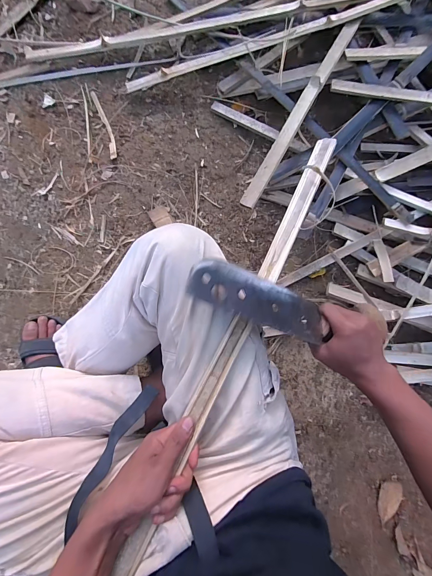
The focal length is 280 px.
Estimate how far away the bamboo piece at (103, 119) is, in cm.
72.7
